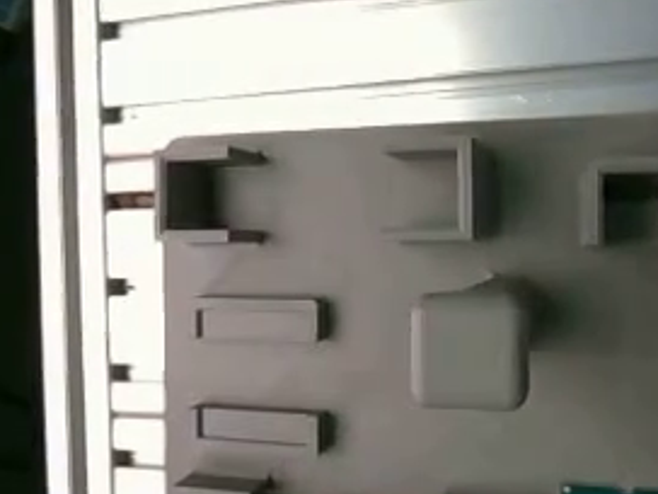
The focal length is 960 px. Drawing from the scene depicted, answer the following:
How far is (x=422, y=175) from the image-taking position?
313 millimetres

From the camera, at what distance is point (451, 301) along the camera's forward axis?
0.221m

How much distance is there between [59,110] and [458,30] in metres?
0.148

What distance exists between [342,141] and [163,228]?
6.6cm

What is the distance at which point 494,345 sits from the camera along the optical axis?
0.709 ft

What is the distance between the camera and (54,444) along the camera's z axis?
13.71 inches

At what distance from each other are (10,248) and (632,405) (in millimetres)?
1100

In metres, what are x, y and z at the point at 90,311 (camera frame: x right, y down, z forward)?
(-0.089, 0.024, 0.349)

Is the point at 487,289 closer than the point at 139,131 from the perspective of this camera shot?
Yes

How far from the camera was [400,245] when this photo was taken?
315 mm

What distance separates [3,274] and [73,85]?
3.236ft

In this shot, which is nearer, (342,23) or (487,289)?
(487,289)

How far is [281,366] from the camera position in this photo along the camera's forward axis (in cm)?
32.4

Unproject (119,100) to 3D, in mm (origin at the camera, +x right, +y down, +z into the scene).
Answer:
(-78, -54, 348)

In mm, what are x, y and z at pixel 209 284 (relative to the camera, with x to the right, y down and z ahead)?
(-42, 13, 332)

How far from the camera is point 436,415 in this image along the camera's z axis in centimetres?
31.4

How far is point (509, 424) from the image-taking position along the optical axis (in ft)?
1.021

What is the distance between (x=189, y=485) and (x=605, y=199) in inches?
6.41

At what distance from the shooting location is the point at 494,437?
1.024 feet

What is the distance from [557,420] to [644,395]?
2.7 cm
